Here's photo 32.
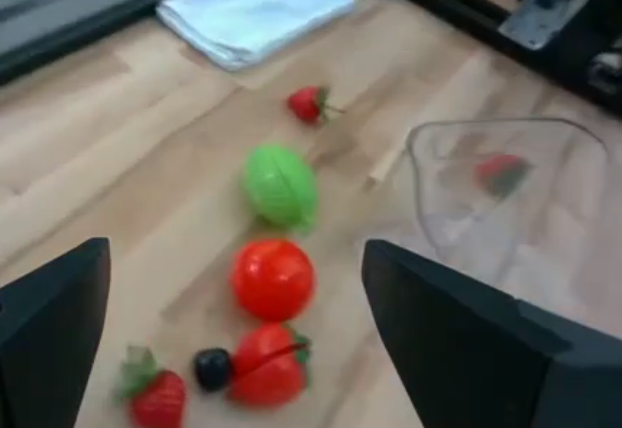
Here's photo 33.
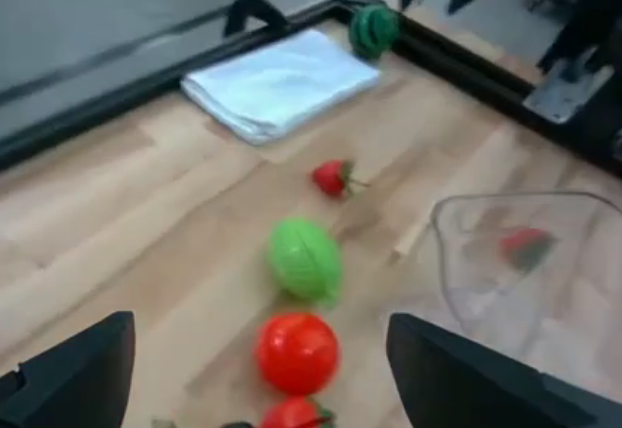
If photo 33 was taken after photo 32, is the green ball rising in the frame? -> No.
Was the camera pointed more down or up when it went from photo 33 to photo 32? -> Down.
